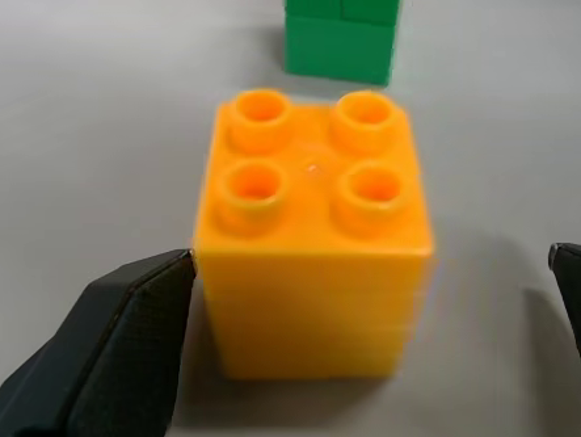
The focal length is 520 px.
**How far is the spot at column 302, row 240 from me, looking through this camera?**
7.0 cm

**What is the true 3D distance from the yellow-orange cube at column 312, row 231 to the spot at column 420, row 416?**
3.9 cm

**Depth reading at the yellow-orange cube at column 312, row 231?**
7.1 cm

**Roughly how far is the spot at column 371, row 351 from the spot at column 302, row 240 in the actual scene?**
2.5 cm

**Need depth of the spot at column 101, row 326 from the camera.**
6.7 cm

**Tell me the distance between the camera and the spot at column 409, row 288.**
7.3 cm

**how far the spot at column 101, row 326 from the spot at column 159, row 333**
1.4 cm

